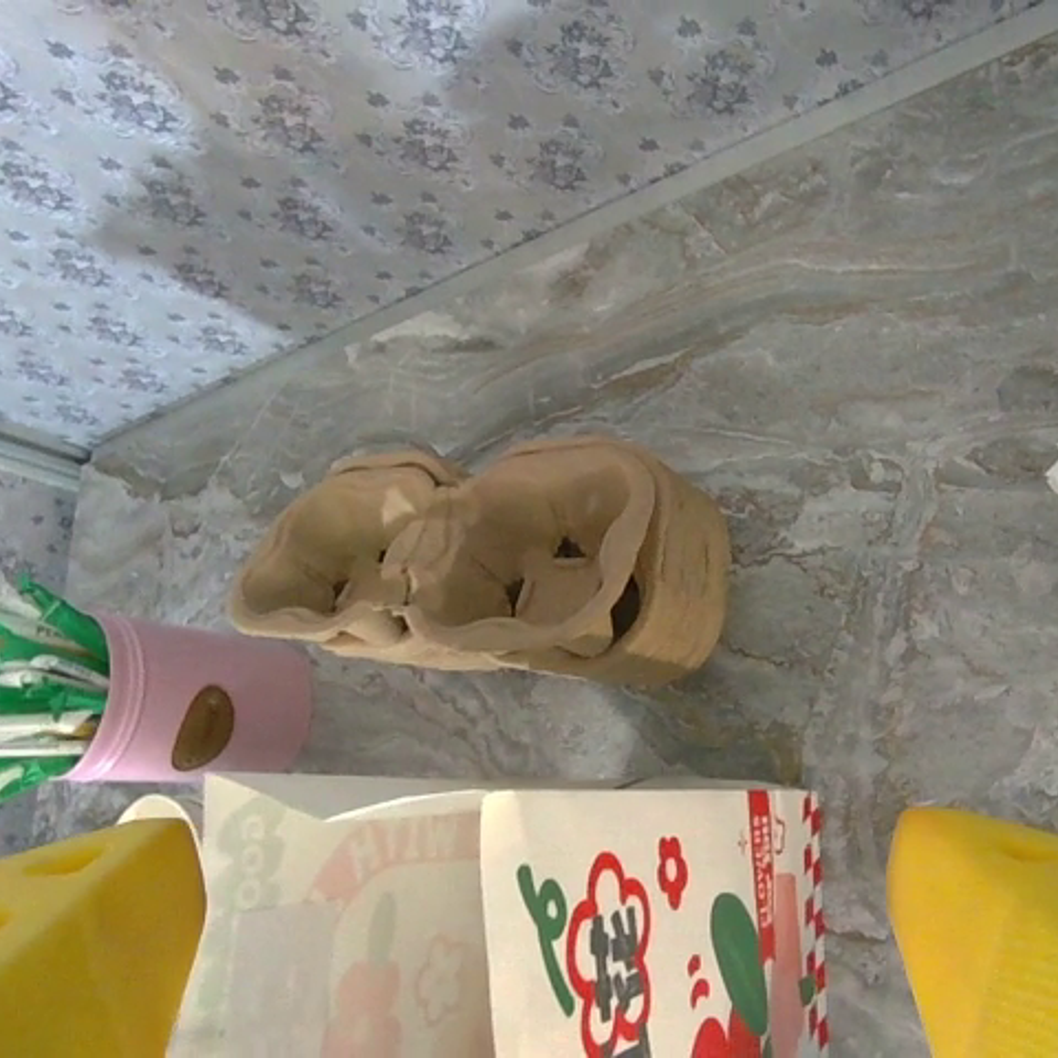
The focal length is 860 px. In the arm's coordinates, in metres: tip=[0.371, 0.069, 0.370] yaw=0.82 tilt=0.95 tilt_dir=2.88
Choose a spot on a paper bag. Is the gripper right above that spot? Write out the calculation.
Paper bag: pixel (393, 920)
Going straight down, the gripper lands at: (1001, 845)
Offset right in the image ≈ -0.188 m
Offset up in the image ≈ -0.022 m
Image right, in the arm's axes = (cos(yaw), sin(yaw)) = (cos(0.82), sin(0.82)) = (0.682, 0.731)
Image up, in the arm's axes = (-sin(yaw), cos(yaw)) = (-0.731, 0.682)
Move = offset right · image right + offset up · image up = -0.188 · (0.682, 0.731) + (-0.022) · (-0.731, 0.682) = (-0.112, -0.152) m
Target = tip + move = (0.371, 0.069) + (-0.112, -0.152) = (0.259, -0.083) m
Length of the move = √((-0.112)² + (-0.152)²) = 0.189 m
Lined up (within 0.02 m)? 0.189 ≥ 0.02, so no
